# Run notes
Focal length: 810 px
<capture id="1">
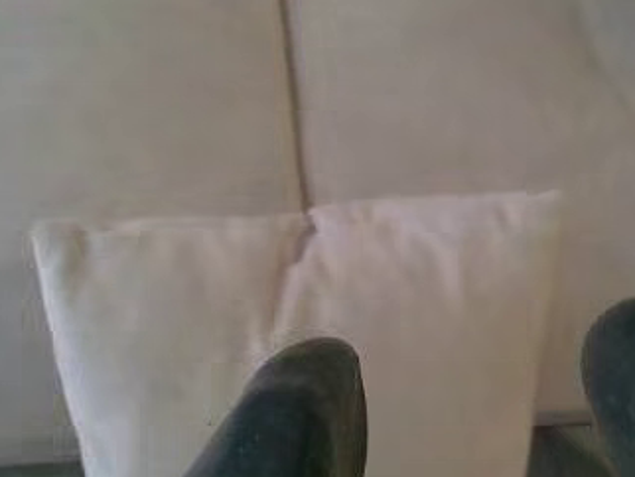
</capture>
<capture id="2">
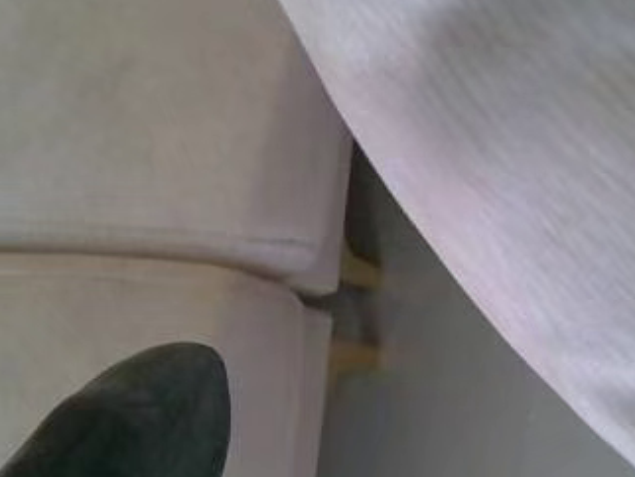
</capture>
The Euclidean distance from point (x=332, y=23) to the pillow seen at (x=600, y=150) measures 4.3 centimetres.
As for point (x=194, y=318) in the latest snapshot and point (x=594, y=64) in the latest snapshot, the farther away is point (x=194, y=318) in the latest snapshot.
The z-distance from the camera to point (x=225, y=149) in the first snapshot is 63.2 centimetres.
